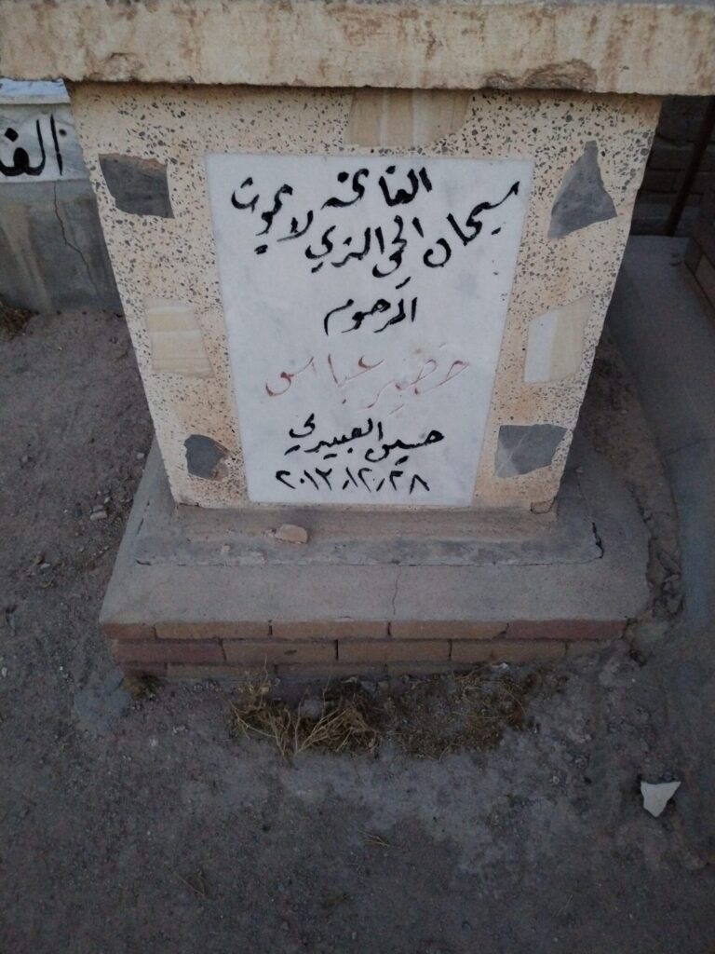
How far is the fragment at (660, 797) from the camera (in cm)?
138.9
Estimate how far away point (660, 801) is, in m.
1.38
